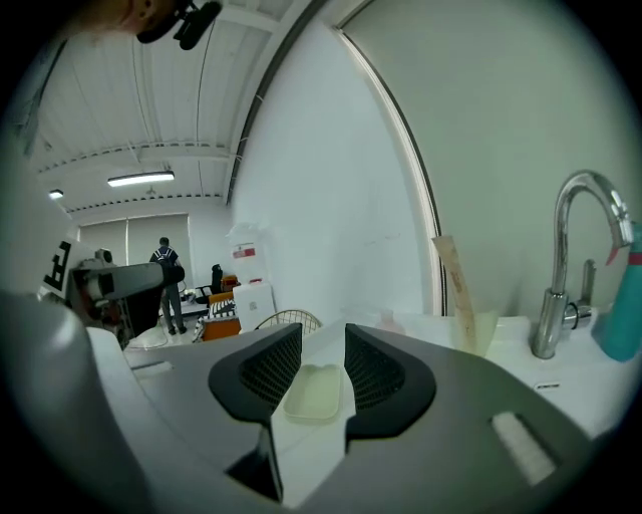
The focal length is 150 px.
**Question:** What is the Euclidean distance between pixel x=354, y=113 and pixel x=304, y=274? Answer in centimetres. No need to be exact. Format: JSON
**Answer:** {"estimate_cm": 68}

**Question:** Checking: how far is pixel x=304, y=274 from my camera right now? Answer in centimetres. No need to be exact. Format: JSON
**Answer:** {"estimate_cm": 72}

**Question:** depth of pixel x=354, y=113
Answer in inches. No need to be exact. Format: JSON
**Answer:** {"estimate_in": 15}

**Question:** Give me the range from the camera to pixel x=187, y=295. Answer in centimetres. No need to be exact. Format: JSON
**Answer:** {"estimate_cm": 253}

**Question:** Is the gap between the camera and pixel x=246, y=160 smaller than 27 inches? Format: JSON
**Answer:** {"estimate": false}

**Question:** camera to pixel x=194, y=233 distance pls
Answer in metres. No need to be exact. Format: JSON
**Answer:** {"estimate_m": 2.86}

